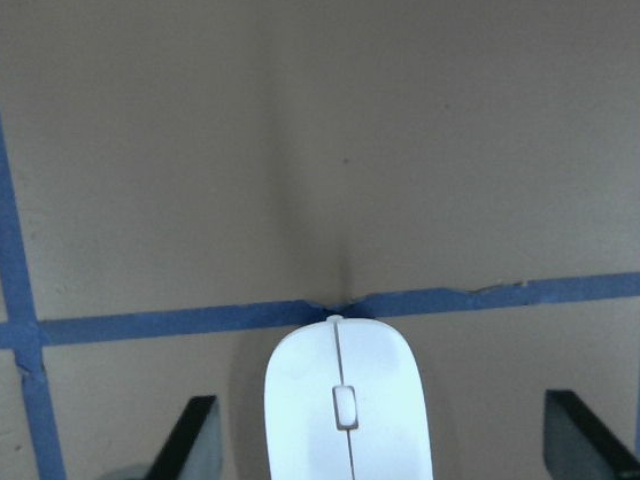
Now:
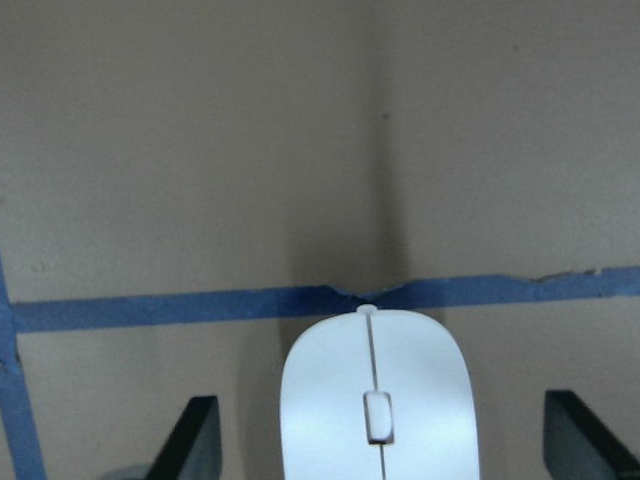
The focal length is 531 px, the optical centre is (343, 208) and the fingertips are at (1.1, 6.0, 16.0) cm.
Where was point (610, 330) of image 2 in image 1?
[537, 332]
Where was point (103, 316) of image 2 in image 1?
[116, 330]
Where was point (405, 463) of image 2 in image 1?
[368, 445]
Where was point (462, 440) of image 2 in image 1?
[415, 425]
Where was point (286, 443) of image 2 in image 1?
[269, 433]
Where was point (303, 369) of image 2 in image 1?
[283, 369]
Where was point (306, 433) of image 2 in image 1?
[286, 423]
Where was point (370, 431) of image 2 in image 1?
[339, 419]
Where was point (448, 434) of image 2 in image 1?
[403, 420]
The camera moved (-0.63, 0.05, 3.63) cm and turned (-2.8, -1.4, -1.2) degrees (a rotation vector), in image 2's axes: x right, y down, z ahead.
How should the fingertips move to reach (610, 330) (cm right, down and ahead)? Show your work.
Match in image 1: (537, 332)
Lens distortion: small
Without the rotation = (537, 332) rotated by (2.8, 1.4, 1.2) degrees = (547, 310)
Shift in x = 547 − 610 = -63 px
Pixels from centre = 547 − 343 = 204 px
Depth = (focal length × move right − pixels from centre × move ahead) / shift = (531 × (-0.63) − 204 × 3.63) / (-63) = (-334.53 − 740.52) / (-63) = -1075.05 / (-63) = 17.1 cm
Right of the camera = (x − centre x) × depth / focal length = (610 − 343) × 17.1 / 531 = 8.6 cm
Down from the camera = (y − centre y) × depth / focal length = (330 − 208) × 17.1 / 531 = 3.9 cm
Offset = (right, down, depth) − fingertips = (8.6, 3.9, 17.1) − (1.1, 6.0, 16.0) = (7.5, -2.1, 1.1) cm
Is that point where the fingertips would close? no
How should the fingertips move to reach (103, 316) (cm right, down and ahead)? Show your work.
Match in image 1: (116, 330)
Lens distortion: small
Without the rotation = (116, 330) rotated by (2.8, 1.4, 1.2) degrees = (131, 297)
Shift in x = 131 − 103 = 28 px
Pixels from centre = 131 − 343 = -212 px
Depth = (focal length × move right − pixels from centre × move ahead) / shift = (531 × (-0.63) − (-212) × 3.63) / 28 = (-334.53 − (-769.56)) / 28 = 435.03 / 28 = 15.5 cm
Right of the camera = (x − centre x) × depth / focal length = (103 − 343) × 15.5 / 531 = -7.0 cm
Down from the camera = (y − centre y) × depth / focal length = (316 − 208) × 15.5 / 531 = 3.2 cm
Offset = (right, down, depth) − fingertips = (-7.0, 3.2, 15.5) − (1.1, 6.0, 16.0) = (-8.1, -2.8, -0.5) cm
Is that point where the fingertips would close? no
